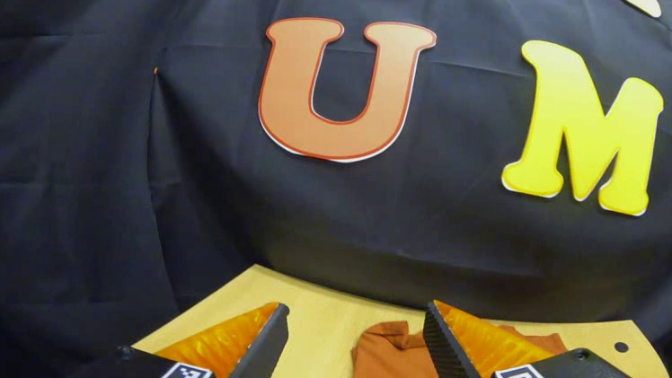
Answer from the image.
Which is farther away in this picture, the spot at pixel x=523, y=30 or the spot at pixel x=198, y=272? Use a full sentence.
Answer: When the spot at pixel x=523, y=30 and the spot at pixel x=198, y=272 are compared by camera distance, the farther is the spot at pixel x=198, y=272.
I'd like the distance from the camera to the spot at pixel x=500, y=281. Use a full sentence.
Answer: The spot at pixel x=500, y=281 has a depth from the camera of 44.8 cm.
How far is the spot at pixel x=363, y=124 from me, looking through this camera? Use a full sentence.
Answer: The spot at pixel x=363, y=124 sits 45.7 cm from the camera.
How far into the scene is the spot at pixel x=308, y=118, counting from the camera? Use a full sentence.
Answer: The spot at pixel x=308, y=118 has a depth from the camera of 48.2 cm.
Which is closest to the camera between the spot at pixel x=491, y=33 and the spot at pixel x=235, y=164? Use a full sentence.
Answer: In the comparison between the spot at pixel x=491, y=33 and the spot at pixel x=235, y=164, the closer to the camera is the spot at pixel x=491, y=33.
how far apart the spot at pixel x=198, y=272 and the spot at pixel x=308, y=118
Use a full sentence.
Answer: The spot at pixel x=308, y=118 lies at a distance from the spot at pixel x=198, y=272 of about 50.0 cm.
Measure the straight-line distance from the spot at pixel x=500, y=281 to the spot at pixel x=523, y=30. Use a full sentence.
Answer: The distance separating the spot at pixel x=500, y=281 and the spot at pixel x=523, y=30 is roughly 52.5 cm.
